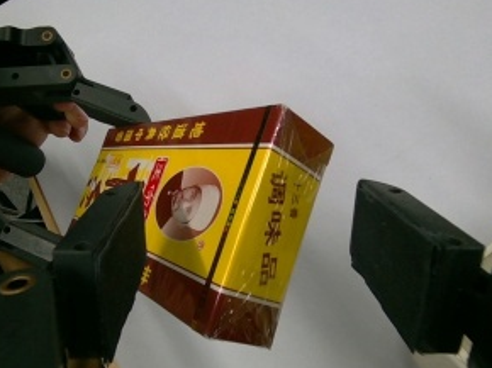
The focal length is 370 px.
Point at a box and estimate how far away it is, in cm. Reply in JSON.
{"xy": [233, 231], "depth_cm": 10.4}
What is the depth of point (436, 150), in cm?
27.4
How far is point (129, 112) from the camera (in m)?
0.163
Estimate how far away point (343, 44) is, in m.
0.335
